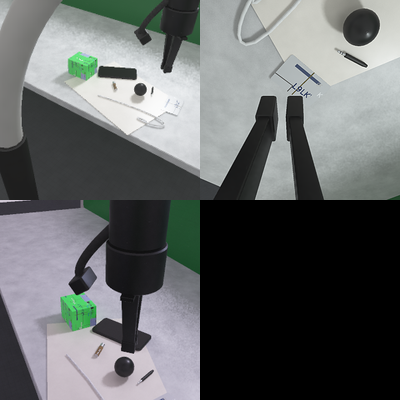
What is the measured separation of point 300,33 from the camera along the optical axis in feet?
0.772

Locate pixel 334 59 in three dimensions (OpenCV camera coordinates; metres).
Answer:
(0.052, -0.061, 0.259)

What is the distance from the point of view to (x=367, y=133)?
35.8cm

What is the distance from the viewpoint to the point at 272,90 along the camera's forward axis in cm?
28.9

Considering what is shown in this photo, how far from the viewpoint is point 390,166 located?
16.93 inches

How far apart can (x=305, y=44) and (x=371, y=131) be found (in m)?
0.226

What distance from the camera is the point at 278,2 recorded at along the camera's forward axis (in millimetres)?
213

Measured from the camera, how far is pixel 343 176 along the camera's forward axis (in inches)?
17.59

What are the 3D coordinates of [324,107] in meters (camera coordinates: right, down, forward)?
(0.045, 0.014, 0.315)

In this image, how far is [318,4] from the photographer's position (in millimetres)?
216

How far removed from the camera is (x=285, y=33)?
234mm

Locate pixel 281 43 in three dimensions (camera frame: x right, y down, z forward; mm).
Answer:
(-27, -79, 242)

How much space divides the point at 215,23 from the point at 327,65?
166 millimetres

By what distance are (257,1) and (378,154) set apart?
0.387 metres

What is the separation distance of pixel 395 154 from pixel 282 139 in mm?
263

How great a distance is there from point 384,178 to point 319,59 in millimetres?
388

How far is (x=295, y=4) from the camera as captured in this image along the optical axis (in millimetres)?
211
